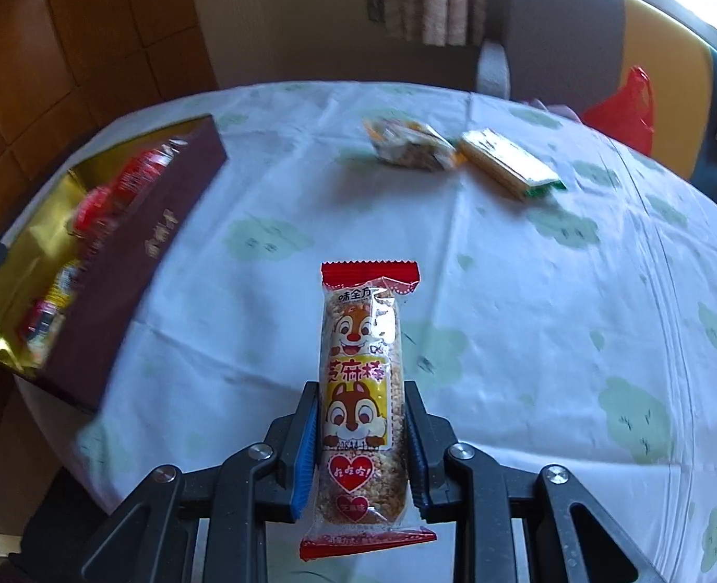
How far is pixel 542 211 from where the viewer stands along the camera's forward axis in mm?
224

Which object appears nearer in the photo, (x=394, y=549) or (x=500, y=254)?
(x=394, y=549)

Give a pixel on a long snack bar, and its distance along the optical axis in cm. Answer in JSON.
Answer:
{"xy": [361, 399], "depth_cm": 9.7}

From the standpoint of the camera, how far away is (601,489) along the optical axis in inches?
4.07

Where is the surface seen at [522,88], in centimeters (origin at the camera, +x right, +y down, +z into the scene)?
(49.7, -62.6, 74.1)

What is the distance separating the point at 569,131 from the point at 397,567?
45.8cm

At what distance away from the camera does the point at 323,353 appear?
4.55 inches

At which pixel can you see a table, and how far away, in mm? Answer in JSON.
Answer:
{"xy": [549, 305], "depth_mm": 173}

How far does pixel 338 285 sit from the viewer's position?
0.134 meters

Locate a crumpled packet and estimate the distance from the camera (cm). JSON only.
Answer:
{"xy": [408, 149], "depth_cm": 23.6}

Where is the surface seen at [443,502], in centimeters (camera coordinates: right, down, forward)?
(2.0, 5.0, 6.2)

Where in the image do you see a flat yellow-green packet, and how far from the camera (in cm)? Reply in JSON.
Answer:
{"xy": [510, 170], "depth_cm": 22.8}

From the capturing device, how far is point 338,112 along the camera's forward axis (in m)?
0.339

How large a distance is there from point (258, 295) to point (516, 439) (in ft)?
0.540

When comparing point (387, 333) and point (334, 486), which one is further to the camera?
point (387, 333)

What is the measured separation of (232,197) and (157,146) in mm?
93

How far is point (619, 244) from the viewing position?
0.198 metres

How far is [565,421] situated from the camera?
13.0 cm

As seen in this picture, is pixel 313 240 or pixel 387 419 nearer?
pixel 387 419

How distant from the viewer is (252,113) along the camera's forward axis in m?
0.366

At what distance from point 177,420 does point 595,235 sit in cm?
32.0

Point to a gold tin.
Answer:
(16,274)
